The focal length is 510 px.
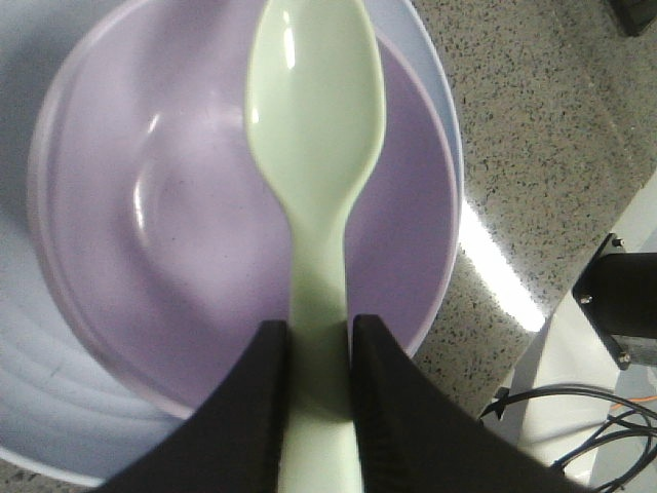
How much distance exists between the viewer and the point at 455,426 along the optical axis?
7.4 cm

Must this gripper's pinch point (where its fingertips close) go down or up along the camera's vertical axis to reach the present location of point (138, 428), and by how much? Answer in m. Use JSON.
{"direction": "down", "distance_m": 0.037}

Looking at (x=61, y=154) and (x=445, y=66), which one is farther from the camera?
(x=445, y=66)

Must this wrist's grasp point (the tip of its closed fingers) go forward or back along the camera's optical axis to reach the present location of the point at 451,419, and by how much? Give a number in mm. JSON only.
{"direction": "back", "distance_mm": 45}

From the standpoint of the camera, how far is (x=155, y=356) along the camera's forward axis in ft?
0.529

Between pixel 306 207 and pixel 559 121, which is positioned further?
pixel 559 121

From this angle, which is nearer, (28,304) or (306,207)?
(306,207)

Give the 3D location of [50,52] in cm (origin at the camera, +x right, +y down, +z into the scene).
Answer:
(-8.7, -5.6, 16.6)

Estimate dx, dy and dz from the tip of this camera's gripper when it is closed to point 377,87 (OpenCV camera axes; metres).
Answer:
(0.015, -0.066, 0.014)

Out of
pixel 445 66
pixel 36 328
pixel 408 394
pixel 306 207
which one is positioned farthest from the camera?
pixel 445 66

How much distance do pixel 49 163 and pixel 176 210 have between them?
5.0 cm

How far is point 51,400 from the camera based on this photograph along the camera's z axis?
0.155 meters

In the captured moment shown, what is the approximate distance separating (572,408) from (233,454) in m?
0.399

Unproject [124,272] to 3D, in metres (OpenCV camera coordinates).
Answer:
(-0.062, 0.016, 0.165)

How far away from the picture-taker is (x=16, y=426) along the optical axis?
15.0 cm

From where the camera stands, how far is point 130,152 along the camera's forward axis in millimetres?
165

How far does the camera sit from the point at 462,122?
0.862 feet

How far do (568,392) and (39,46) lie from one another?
0.401 m

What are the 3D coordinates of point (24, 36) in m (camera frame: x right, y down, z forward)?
(-0.093, -0.060, 0.163)

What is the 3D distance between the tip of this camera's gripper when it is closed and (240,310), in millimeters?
72

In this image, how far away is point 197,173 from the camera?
18.4 centimetres

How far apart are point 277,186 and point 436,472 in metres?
0.082

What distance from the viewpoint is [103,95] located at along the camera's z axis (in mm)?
145

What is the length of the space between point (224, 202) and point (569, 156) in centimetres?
21.5

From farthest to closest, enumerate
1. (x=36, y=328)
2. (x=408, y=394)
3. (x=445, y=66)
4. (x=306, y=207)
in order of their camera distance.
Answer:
(x=445, y=66) > (x=36, y=328) > (x=306, y=207) > (x=408, y=394)

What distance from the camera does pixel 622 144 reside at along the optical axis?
324 mm

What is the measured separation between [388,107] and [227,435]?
0.145 metres
